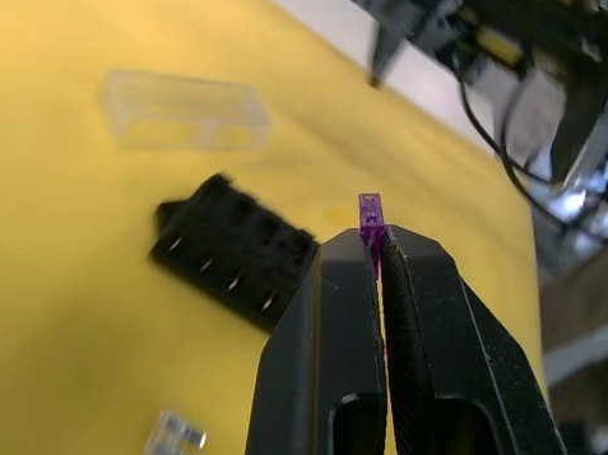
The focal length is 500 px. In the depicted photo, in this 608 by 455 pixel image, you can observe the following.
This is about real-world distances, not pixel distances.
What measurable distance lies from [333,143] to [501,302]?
166mm

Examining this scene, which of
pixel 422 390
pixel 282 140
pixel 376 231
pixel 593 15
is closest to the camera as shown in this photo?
pixel 422 390

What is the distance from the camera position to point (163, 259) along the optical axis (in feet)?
0.73

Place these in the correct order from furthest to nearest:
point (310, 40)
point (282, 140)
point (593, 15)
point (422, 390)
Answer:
point (310, 40), point (282, 140), point (593, 15), point (422, 390)

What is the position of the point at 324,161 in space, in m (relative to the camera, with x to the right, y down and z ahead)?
(0.014, -0.046, 0.346)

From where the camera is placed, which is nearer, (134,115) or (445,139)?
(134,115)

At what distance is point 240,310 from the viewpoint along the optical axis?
224 millimetres

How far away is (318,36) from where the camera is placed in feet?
1.61

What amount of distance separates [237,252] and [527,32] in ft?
0.50

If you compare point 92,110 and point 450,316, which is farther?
point 92,110

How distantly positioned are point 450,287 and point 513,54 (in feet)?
0.56

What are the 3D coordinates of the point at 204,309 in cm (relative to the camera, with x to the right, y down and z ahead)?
(-4.4, 3.6, 22.6)

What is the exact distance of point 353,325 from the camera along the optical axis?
2.59 inches

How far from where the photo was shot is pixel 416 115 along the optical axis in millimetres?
485

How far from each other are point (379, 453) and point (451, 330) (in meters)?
0.02

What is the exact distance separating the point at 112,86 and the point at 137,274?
0.397 ft

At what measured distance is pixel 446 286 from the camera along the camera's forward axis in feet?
0.23

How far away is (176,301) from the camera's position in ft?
0.73

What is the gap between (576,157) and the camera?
0.614 ft

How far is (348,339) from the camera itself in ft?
0.21

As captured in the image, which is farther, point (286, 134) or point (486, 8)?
point (286, 134)

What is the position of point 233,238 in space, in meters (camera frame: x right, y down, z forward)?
(-0.031, 0.005, 0.224)
